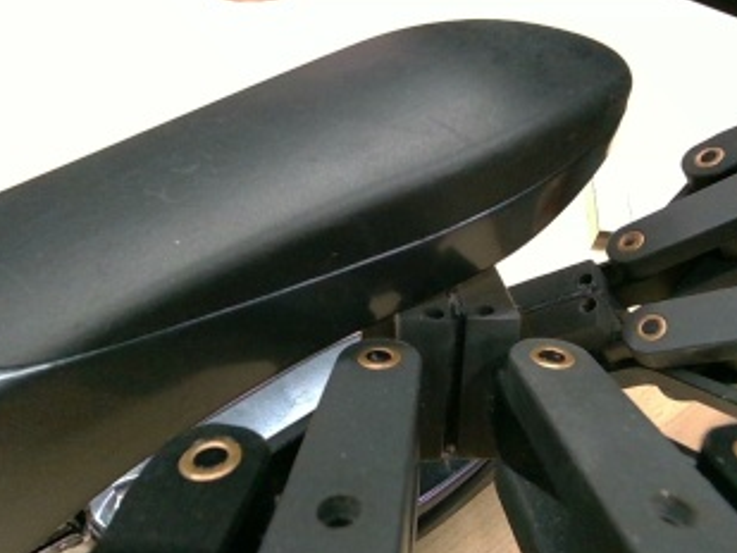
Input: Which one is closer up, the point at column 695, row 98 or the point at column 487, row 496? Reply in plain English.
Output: The point at column 487, row 496 is closer.
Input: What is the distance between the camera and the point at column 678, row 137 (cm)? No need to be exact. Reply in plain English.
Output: It's about 23 cm away.
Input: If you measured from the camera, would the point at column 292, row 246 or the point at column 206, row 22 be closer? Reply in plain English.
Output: The point at column 292, row 246 sits closer.
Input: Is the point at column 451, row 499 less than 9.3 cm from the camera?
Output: no
